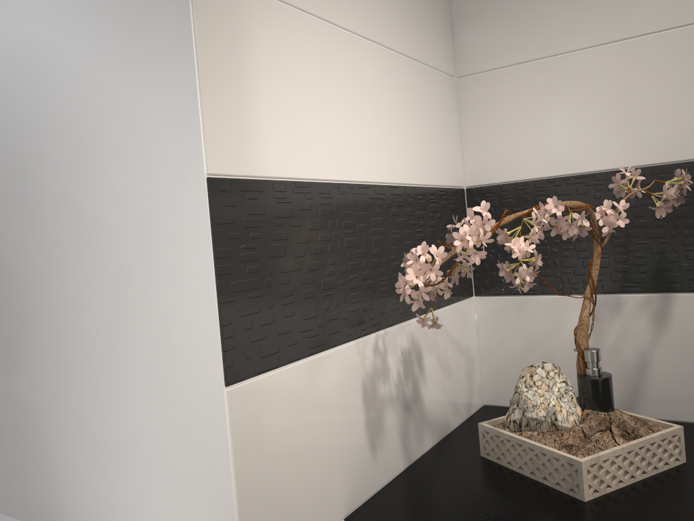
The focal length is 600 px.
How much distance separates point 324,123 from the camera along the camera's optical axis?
102cm

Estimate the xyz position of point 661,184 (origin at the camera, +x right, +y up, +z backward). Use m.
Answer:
(0.68, 0.12, -1.29)

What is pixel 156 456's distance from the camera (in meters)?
0.87

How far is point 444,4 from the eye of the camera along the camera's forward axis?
1.50 meters

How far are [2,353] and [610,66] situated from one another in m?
1.37

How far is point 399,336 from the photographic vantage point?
3.91 feet

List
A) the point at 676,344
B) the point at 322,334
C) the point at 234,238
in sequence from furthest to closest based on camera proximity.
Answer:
the point at 676,344, the point at 322,334, the point at 234,238

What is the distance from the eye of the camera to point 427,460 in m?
1.21

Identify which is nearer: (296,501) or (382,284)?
(296,501)

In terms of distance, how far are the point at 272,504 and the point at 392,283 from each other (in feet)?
1.58

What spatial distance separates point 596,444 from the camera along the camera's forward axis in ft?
3.41

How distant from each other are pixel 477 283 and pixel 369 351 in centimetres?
54

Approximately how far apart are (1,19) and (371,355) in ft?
2.85

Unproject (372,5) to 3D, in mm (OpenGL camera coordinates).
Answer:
(50, 466, -1188)

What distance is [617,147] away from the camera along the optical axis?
1.34m

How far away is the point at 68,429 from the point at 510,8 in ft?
4.27

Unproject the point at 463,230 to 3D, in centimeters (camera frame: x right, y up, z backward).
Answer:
(20, 2, -103)

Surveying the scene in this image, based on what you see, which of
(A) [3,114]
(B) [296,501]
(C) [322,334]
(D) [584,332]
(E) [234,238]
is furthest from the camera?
(D) [584,332]

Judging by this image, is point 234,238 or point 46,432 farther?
point 46,432

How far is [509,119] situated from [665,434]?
773mm

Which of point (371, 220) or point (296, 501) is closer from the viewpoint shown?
point (296, 501)

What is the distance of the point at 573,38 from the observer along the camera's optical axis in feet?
4.51

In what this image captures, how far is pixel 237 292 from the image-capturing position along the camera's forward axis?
817mm
